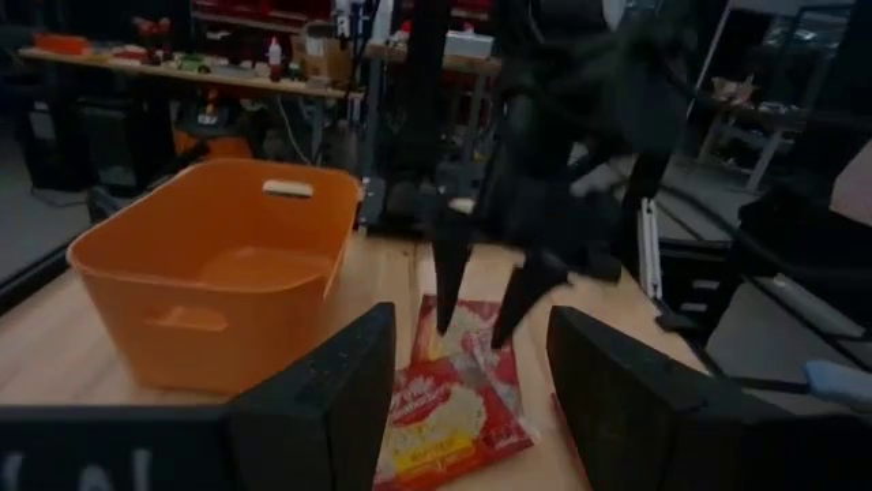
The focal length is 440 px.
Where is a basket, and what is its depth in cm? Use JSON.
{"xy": [207, 266], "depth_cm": 47.8}
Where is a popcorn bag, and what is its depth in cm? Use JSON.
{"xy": [455, 430], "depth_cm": 35.2}
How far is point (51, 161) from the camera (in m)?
2.402
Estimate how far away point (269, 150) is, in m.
2.881
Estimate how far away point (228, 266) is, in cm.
50.2
